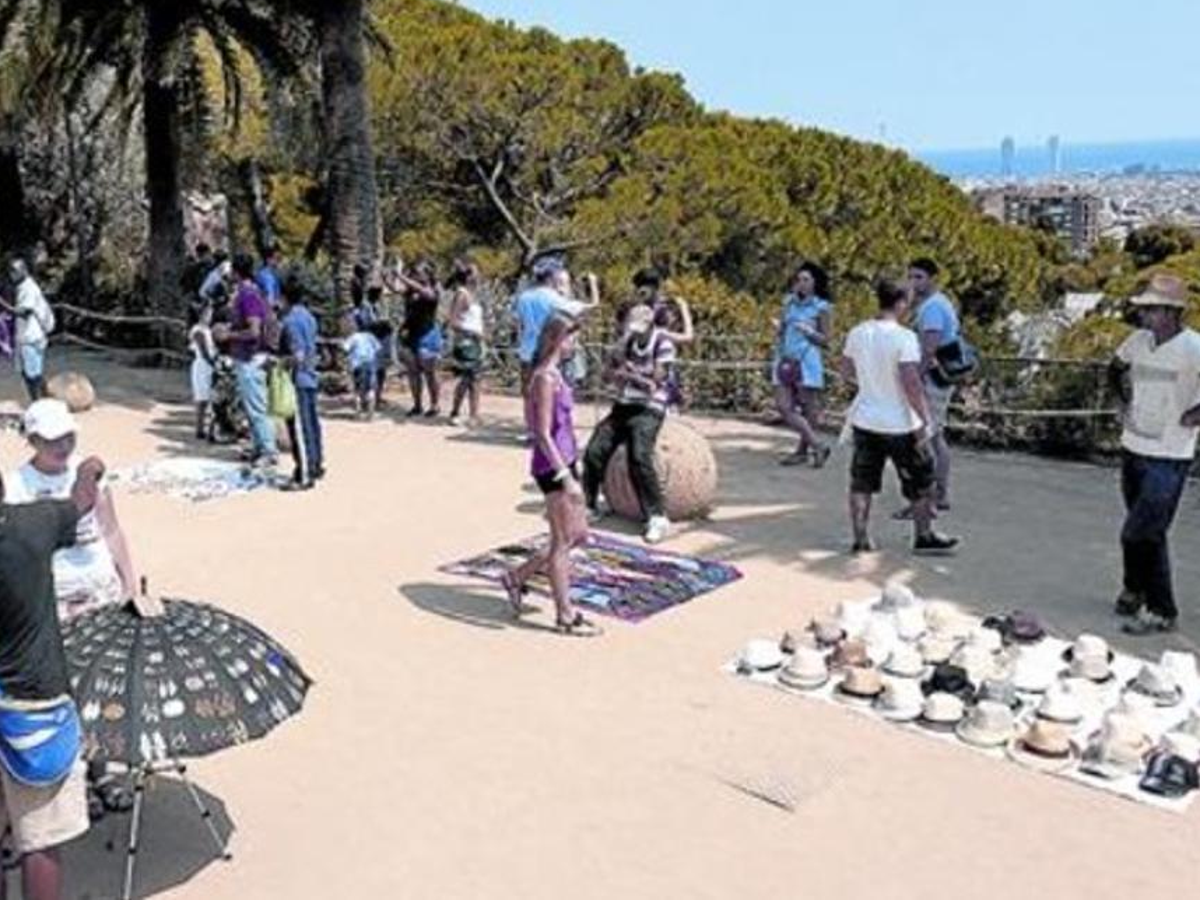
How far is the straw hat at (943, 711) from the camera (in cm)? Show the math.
Opposite edges: (921, 711), (966, 711)
Actual size ≈ 19.4 cm
Size in the image = 966 - 921 = 45 px
Focal length ≈ 1450 px
Distance from the camera = focal length × actual size / size in the image = 1450 × 19.4 / 45 = 625.1 cm
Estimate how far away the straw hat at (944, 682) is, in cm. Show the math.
Opposite edges: (920, 683), (973, 690)
Actual size ≈ 24.3 cm
Size in the image = √((973 - 920)² + (690 - 683)²) = 53 px
Distance from the camera = focal length × actual size / size in the image = 1450 × 24.3 / 53 = 664.8 cm
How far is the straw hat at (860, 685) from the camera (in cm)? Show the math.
Opposite edges: (837, 684), (885, 684)
Actual size ≈ 22.2 cm
Size in the image = 885 - 837 = 48 px
Distance from the camera = focal length × actual size / size in the image = 1450 × 22.2 / 48 = 670.6 cm
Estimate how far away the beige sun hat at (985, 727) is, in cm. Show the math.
Opposite edges: (955, 728), (1017, 728)
Actual size ≈ 26.1 cm
Size in the image = 1017 - 955 = 62 px
Distance from the camera = focal length × actual size / size in the image = 1450 × 26.1 / 62 = 610.4 cm
